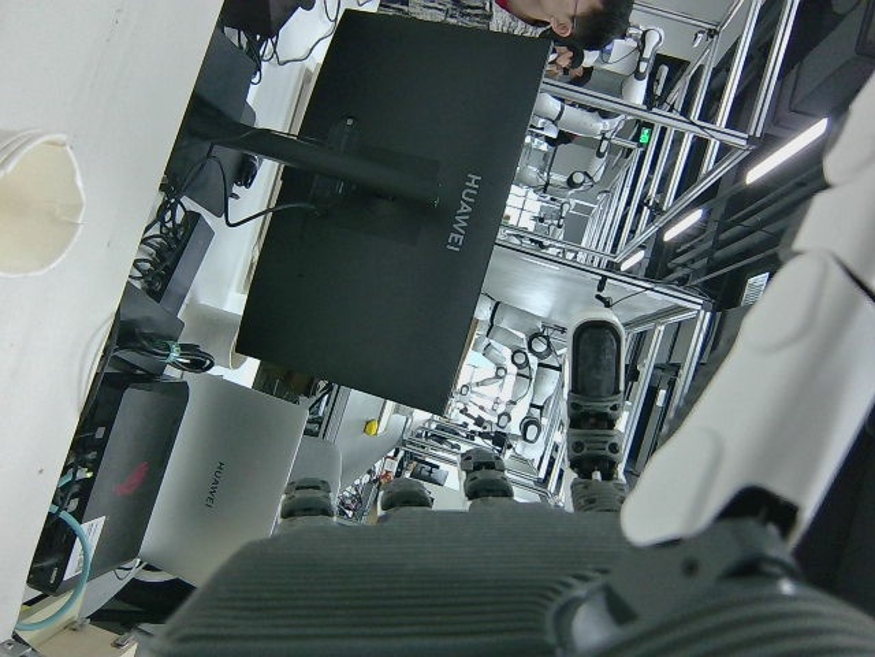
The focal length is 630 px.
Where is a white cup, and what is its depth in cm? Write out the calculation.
Pixel: (34, 200)
Opposite edges: (42, 133), (42, 271)
Size in the image = 271 - 133 = 138 px
Real size ≈ 8.2 cm
Depth = focal length · real size / size in the image = 630 · 8.2 / 138 = 37.4 cm
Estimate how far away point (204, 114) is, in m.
0.80
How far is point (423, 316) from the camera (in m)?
0.84
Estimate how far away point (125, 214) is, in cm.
62.6
